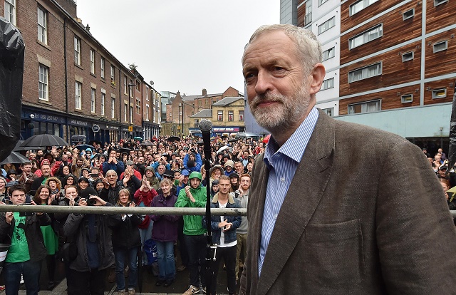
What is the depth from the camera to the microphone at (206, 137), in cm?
235.4
